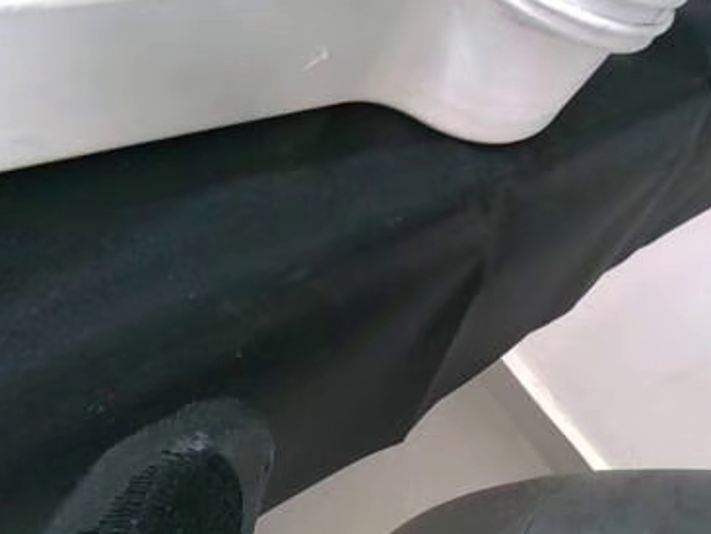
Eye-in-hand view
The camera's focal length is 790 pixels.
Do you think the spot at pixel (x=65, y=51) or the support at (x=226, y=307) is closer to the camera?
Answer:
the spot at pixel (x=65, y=51)
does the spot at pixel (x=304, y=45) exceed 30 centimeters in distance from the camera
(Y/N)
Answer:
N
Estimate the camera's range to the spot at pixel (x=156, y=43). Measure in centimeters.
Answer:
15.4 centimeters
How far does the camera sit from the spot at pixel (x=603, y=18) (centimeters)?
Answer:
17.9 centimeters
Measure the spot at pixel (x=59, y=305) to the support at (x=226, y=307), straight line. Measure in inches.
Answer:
1.2 inches
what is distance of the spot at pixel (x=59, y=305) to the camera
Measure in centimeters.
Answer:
15.4 centimeters
